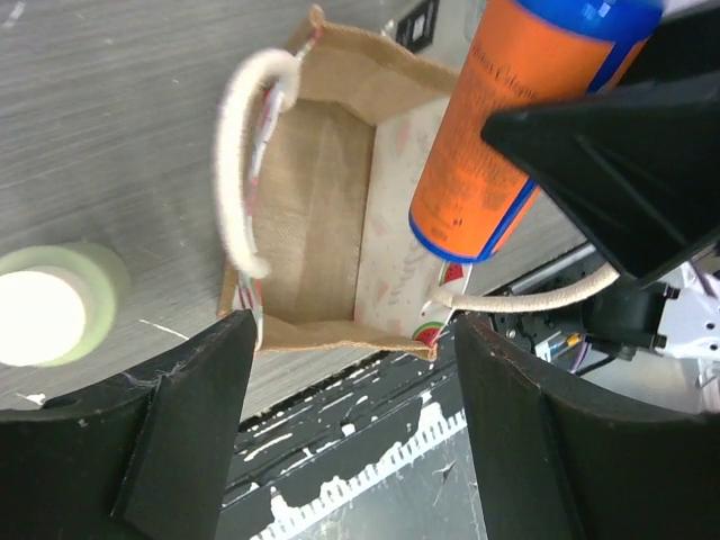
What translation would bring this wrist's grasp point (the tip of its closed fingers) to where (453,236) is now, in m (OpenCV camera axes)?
(0.049, -0.034, 0.071)

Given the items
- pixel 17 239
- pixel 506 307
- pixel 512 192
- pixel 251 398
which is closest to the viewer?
pixel 512 192

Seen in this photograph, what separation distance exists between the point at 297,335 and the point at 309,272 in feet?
0.398

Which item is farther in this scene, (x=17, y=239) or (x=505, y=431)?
(x=17, y=239)

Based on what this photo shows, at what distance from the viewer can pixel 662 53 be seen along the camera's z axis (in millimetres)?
165

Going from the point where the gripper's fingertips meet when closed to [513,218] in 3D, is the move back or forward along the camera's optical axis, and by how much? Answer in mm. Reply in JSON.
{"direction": "forward", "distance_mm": 58}

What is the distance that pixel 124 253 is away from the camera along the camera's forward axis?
1.194 feet

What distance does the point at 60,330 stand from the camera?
0.218 meters

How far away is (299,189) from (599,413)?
374mm

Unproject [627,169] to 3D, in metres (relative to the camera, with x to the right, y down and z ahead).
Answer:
(0.086, -0.033, 0.140)

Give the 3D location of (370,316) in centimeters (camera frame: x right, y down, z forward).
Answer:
(1.0, 4.1, 40.9)

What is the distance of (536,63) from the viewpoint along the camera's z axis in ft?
0.481

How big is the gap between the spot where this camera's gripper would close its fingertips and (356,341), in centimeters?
14.4

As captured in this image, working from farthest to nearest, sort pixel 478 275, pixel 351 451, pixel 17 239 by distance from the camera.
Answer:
pixel 478 275
pixel 351 451
pixel 17 239

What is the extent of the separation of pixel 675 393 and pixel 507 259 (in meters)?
0.401

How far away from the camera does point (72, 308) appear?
220mm

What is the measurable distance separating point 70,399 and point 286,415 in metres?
0.376

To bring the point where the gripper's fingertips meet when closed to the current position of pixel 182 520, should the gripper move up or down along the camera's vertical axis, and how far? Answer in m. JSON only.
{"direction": "down", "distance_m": 0.035}

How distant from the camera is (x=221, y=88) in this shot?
38.3cm

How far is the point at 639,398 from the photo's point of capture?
2.106 ft

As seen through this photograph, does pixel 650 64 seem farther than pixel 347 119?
No

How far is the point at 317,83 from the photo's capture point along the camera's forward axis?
353mm

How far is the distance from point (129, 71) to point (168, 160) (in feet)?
0.245

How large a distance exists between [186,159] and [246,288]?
0.596 ft

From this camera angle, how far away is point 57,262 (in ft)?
0.784

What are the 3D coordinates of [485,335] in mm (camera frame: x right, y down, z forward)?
(34, 18, 121)
